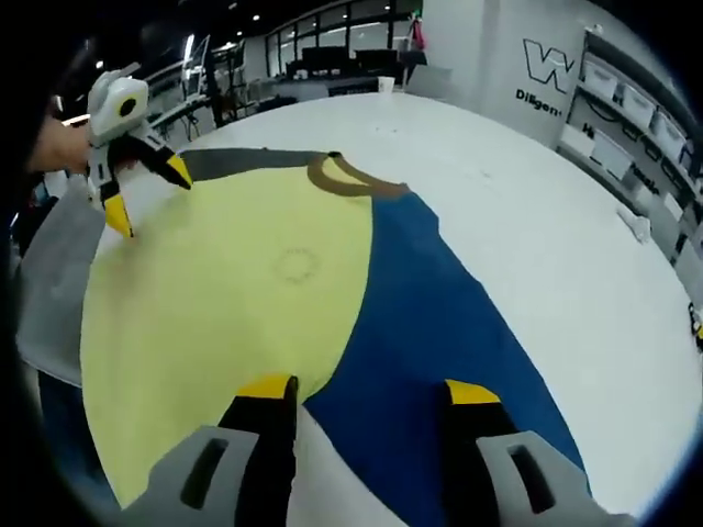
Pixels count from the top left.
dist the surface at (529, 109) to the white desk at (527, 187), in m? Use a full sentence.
In the real scene, the surface at (529, 109) and the white desk at (527, 187) are separated by 2.270 m, point to point.
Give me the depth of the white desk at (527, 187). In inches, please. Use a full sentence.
The estimated depth of the white desk at (527, 187) from the camera is 11.3 in.
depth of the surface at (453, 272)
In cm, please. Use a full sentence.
The surface at (453, 272) has a depth from the camera of 17.1 cm.
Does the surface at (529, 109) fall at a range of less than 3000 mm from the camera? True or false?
true
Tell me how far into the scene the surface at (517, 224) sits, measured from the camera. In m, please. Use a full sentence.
The depth of the surface at (517, 224) is 0.221 m.
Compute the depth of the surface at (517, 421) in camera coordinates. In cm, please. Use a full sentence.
The surface at (517, 421) lies at roughly 10.2 cm from the camera.
